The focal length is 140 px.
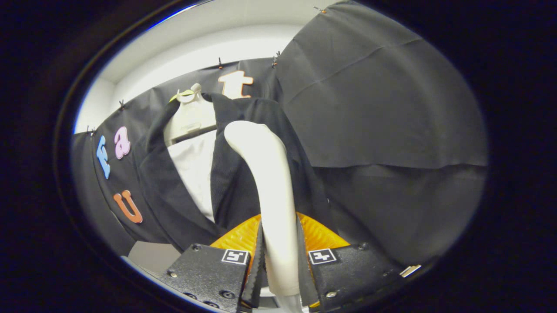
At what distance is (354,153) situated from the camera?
428 millimetres

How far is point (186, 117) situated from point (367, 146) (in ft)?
1.615

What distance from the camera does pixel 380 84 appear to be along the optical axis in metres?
0.250

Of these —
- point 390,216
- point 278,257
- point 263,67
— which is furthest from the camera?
point 263,67

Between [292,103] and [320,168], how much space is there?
0.399 m

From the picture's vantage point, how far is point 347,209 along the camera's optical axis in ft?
1.875

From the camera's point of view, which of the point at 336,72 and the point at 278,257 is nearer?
the point at 278,257

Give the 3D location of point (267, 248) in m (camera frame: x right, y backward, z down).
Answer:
(-0.013, -0.096, 0.088)

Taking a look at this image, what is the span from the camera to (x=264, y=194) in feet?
0.390

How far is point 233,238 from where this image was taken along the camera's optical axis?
8.7 cm

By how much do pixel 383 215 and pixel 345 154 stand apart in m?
0.320

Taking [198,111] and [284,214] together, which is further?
[198,111]

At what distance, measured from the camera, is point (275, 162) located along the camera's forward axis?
12.5 cm

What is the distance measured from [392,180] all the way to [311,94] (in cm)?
47.9

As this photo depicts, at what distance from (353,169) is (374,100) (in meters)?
0.288

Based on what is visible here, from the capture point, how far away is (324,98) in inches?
18.15

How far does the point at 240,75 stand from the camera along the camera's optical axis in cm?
68.3

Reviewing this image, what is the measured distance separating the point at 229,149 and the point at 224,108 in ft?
0.318

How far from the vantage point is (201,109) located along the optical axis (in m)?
0.246

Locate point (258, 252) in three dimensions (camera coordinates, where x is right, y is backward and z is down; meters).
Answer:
(-0.016, -0.071, 0.071)

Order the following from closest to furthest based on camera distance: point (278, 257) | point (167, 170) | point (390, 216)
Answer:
point (278, 257) < point (167, 170) < point (390, 216)

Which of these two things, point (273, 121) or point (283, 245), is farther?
point (273, 121)

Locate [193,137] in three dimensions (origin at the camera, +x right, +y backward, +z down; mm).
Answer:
(-179, -238, -50)
